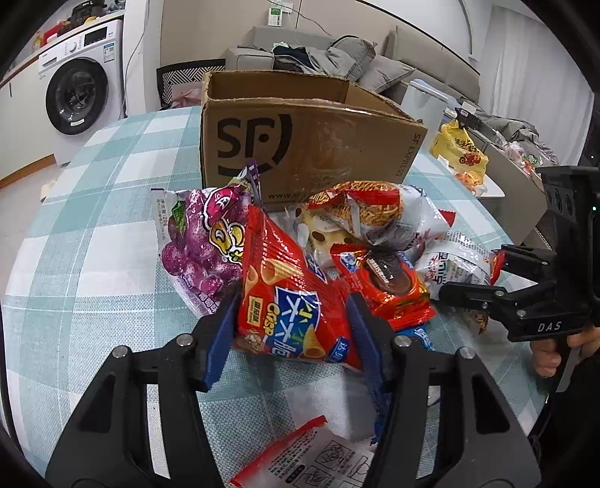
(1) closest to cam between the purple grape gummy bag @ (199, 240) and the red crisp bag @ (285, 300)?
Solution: red crisp bag
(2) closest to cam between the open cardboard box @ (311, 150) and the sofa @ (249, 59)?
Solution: open cardboard box
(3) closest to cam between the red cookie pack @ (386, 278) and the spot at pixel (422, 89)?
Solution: red cookie pack @ (386, 278)
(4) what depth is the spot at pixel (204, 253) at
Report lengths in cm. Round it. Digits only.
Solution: 12
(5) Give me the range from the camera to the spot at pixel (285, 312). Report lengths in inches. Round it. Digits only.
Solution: 4
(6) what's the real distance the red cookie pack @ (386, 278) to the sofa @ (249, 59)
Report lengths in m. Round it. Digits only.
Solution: 1.13
